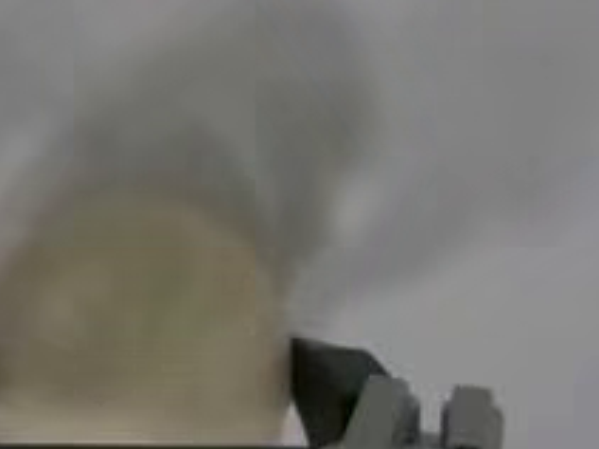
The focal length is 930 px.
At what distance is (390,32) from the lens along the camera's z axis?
0.250m

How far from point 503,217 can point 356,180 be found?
0.040 m

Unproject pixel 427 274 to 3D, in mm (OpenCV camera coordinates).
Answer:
(32, 13, 263)

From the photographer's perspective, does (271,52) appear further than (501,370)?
No

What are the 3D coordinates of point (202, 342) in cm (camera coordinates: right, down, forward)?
(-2.5, 3.0, 24.2)

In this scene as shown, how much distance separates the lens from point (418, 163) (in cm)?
25.9

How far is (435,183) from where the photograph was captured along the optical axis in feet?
0.855

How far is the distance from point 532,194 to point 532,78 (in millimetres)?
31

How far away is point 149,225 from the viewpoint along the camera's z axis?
0.804 ft

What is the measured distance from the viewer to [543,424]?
0.898 feet

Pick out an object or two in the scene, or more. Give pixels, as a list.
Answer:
- small round cream-white dough bun [129,319]

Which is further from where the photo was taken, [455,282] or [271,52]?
[455,282]

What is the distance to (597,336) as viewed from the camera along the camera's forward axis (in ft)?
0.898

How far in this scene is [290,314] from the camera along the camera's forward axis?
0.845 ft

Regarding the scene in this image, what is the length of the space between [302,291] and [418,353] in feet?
0.116

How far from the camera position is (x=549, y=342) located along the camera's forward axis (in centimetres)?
27.2

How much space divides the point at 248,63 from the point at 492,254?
8.3cm
